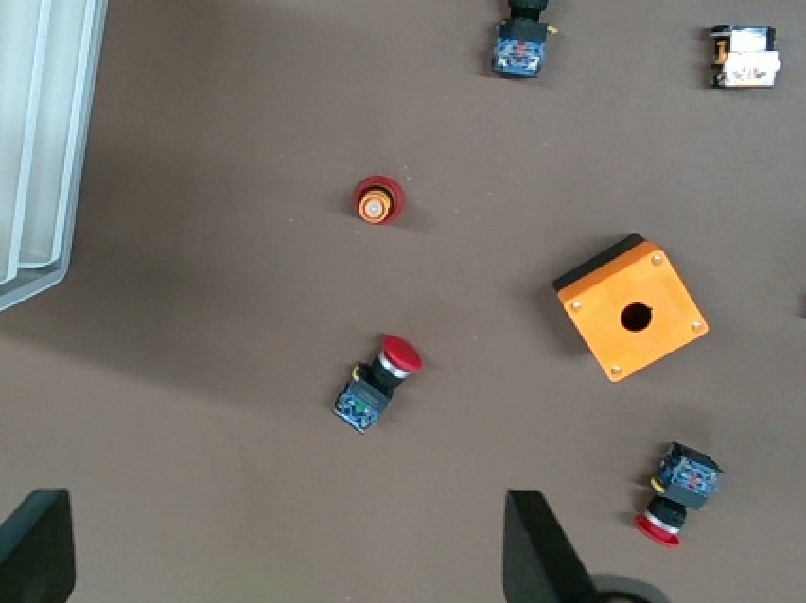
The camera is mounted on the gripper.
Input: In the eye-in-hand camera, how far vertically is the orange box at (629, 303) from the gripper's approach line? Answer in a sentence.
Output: The TCP, moving up or down in the tool frame to center on the orange box, needs to go 0.4cm up.
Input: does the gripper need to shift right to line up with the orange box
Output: Yes
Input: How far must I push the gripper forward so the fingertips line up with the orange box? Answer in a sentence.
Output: The approach depth from the fingertips to the orange box is about 35.8cm.
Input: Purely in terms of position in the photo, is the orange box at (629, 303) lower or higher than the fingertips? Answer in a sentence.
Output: In the photo, the orange box at (629, 303) appears higher than the fingertips.
